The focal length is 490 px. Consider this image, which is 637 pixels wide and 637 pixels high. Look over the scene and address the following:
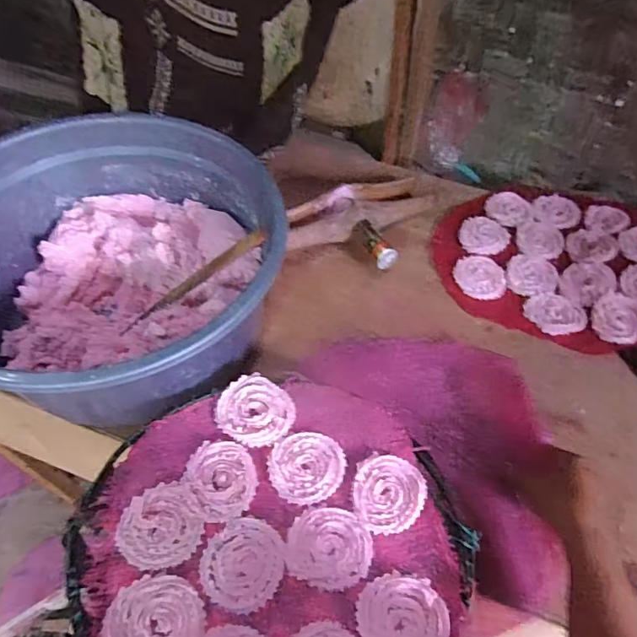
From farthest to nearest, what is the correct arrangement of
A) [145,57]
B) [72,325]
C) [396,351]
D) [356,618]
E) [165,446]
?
1. [145,57]
2. [396,351]
3. [72,325]
4. [165,446]
5. [356,618]

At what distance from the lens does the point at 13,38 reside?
1280mm

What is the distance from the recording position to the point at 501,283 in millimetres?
731

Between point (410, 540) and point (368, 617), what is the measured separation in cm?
8.0

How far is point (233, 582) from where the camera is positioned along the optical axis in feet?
1.322

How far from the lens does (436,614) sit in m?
0.383

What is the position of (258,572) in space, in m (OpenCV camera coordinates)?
(-0.053, 0.226, 0.409)

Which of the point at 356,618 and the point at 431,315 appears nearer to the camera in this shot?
the point at 356,618

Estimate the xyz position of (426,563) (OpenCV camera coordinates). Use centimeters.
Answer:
(9.9, 22.5, 41.9)

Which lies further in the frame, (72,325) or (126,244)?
(126,244)

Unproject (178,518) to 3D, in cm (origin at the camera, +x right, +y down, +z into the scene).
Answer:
(-13.1, 18.9, 44.1)

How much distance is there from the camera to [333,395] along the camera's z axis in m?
0.541

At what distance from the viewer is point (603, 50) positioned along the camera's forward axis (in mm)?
844

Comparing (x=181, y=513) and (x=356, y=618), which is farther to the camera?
(x=181, y=513)

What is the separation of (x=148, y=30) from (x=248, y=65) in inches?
6.40

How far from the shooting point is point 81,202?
0.733 m

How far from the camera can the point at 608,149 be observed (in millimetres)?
916

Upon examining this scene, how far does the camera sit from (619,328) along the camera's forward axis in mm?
670

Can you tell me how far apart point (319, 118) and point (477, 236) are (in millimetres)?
443

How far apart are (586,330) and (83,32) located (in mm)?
888

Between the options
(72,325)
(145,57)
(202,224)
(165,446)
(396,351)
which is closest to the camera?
(165,446)

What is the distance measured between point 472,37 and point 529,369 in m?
0.598

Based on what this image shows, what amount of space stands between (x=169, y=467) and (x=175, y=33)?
0.703 meters
